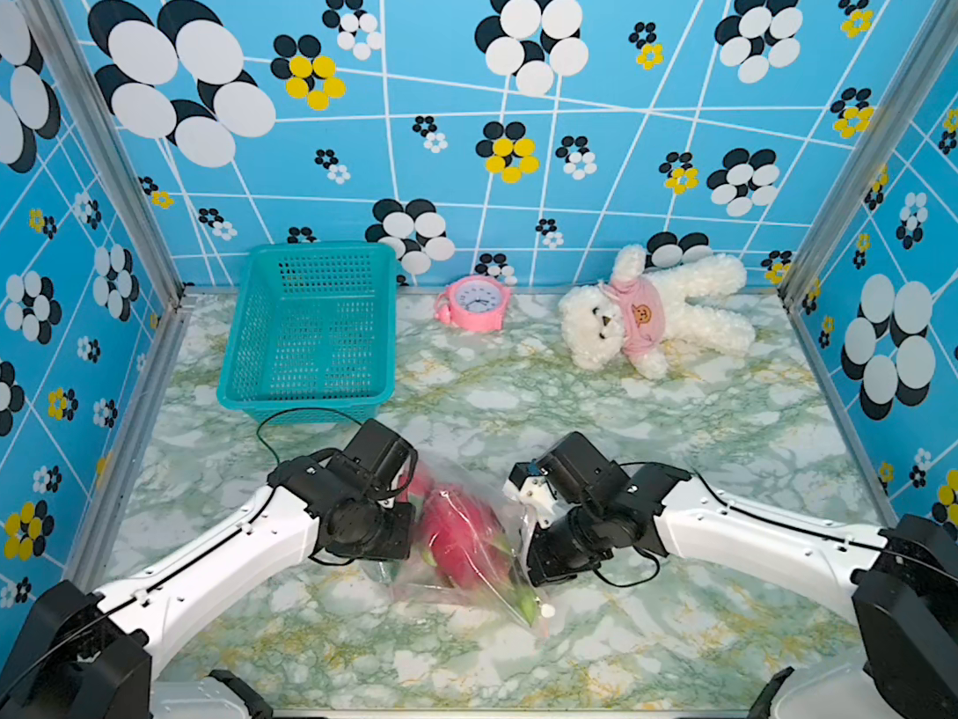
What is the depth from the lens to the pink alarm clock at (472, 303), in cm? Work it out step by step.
Physical size ≈ 13.8 cm
Edge pixels: (435, 303), (510, 303)
Size in pixels = 510 - 435 = 75 px
Focal length ≈ 650 px
Distance from the camera = focal length * physical size / size in pixels = 650 * 13.8 / 75 = 119.6 cm
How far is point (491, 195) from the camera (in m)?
1.120
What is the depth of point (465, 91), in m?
0.971
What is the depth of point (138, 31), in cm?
89.5
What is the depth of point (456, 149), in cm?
105.0
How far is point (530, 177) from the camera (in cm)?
109.5
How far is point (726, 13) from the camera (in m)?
0.885
